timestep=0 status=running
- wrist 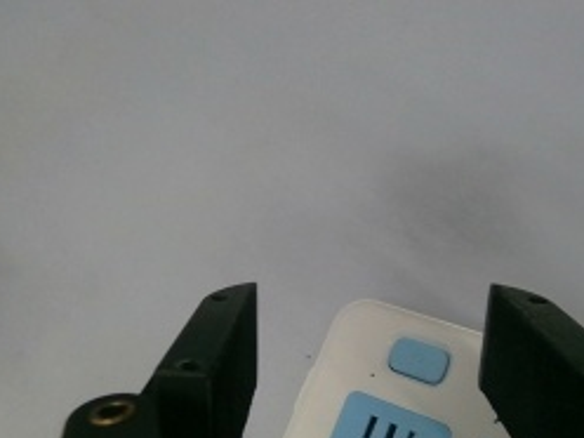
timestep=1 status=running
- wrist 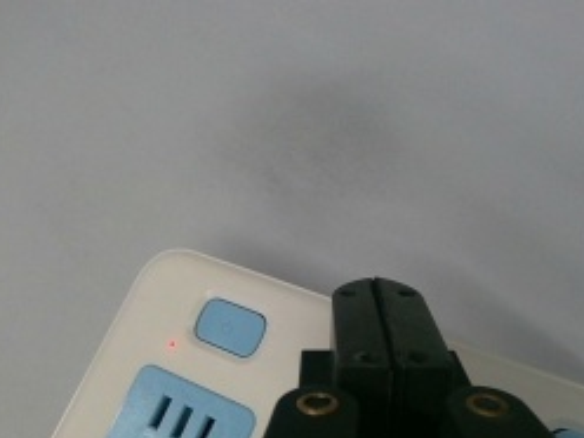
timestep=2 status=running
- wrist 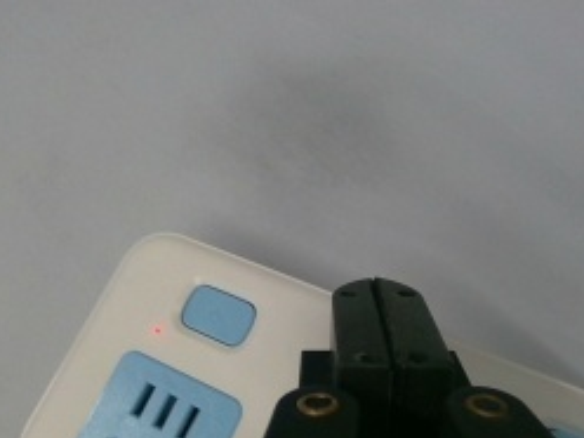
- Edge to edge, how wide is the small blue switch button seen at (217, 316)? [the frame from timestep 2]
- 1.2 centimetres
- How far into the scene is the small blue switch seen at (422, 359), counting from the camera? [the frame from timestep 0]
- 16.1 centimetres
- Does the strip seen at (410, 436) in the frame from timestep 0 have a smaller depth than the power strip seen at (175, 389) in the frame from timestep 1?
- no
